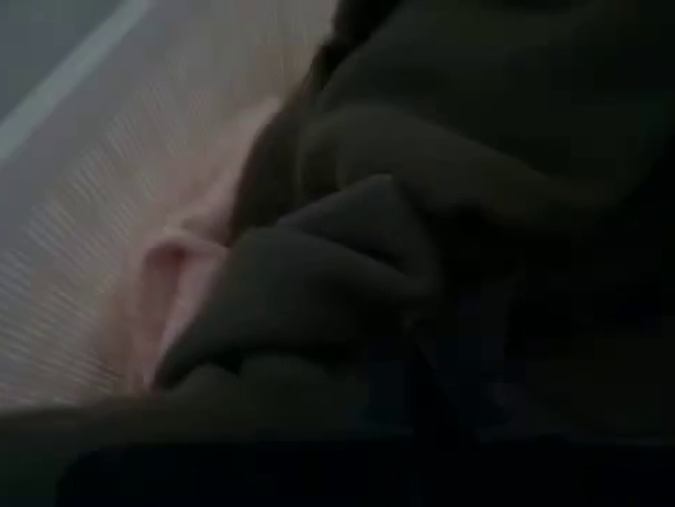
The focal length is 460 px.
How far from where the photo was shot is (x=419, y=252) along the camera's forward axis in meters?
0.109

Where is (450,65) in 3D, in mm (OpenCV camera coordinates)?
(31, -51, 122)

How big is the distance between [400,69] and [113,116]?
0.455ft

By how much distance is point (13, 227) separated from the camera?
0.184 meters

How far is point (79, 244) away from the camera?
8.33 inches

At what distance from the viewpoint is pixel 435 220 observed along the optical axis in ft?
0.363

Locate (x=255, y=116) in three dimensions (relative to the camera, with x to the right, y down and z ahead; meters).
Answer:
(-0.049, -0.083, 0.282)

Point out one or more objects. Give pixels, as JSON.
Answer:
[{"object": "pink garment", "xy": [179, 275]}]

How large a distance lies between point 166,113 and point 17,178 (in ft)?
0.244

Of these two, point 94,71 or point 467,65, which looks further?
point 94,71

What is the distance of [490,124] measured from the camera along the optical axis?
0.380 feet

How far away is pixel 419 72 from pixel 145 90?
0.478 ft

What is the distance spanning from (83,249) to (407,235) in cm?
16.9

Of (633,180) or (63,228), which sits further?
(63,228)

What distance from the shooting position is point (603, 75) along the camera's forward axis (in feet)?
0.344

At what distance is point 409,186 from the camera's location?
0.371ft

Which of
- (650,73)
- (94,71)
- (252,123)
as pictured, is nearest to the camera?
(650,73)

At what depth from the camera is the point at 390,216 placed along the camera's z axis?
0.363 feet
